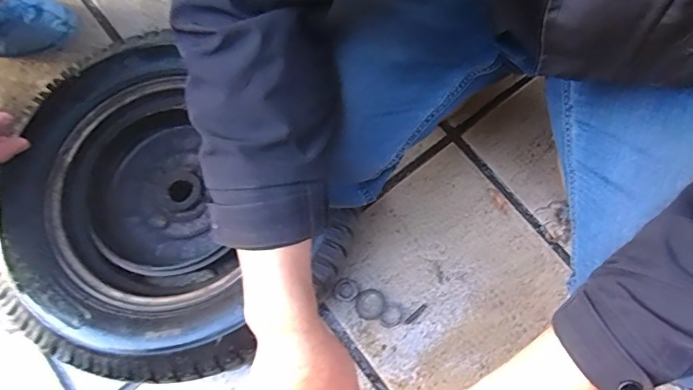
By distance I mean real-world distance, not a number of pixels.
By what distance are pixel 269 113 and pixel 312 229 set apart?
0.085 metres

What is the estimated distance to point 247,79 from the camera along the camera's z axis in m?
0.304

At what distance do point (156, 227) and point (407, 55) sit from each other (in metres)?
0.461

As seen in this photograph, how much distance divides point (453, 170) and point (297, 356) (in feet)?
1.529

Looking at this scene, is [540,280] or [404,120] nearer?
[404,120]

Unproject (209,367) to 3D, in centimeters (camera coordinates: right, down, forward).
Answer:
(-16.6, 21.4, 59.4)

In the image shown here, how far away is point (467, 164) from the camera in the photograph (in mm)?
716

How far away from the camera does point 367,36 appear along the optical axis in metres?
0.378

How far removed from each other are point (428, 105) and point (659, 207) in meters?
0.215

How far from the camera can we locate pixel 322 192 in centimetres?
33.6

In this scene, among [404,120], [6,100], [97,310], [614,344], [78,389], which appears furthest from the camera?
[6,100]

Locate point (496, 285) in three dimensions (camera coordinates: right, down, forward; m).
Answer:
(0.224, 0.135, 0.659)

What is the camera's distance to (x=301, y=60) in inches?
12.50

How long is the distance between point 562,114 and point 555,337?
24.0 cm

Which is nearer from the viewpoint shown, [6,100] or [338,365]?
[338,365]

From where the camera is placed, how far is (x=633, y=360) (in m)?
0.293

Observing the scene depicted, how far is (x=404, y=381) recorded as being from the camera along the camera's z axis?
25.13 inches

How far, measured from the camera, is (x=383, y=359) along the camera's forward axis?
0.649 m

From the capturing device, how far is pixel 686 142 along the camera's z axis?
36.0cm

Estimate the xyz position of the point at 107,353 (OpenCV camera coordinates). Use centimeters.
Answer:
(-28.4, 19.2, 59.7)

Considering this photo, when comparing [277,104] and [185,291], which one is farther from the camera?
[185,291]

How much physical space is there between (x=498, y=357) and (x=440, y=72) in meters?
0.428

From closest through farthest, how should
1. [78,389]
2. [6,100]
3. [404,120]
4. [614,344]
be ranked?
[614,344]
[404,120]
[78,389]
[6,100]
